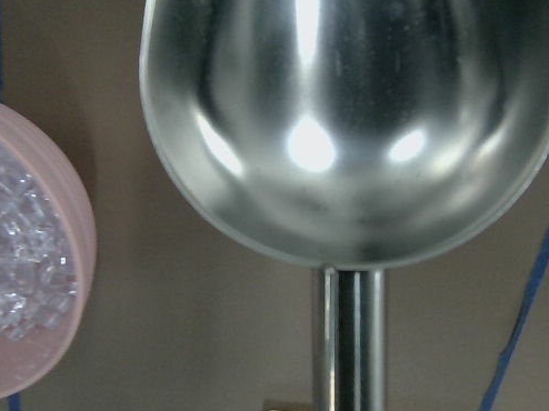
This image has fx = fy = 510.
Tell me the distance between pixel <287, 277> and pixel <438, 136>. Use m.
0.265
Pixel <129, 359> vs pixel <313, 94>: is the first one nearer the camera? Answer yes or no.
No.
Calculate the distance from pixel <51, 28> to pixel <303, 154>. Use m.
0.261
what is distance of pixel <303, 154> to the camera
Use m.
0.138
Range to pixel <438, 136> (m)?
0.135
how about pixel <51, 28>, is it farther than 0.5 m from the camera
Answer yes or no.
No.
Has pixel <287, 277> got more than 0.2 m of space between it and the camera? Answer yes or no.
Yes.
